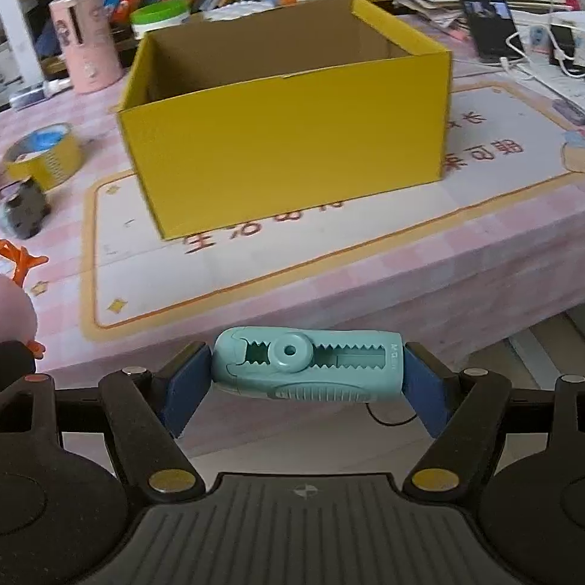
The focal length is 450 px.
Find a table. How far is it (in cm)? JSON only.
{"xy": [529, 230], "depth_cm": 31.7}
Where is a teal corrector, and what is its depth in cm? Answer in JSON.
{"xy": [307, 372], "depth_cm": 11.9}
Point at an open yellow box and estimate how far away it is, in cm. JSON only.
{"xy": [289, 140], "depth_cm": 30.9}
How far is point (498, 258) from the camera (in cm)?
32.3
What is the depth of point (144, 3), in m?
0.691
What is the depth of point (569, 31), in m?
0.511
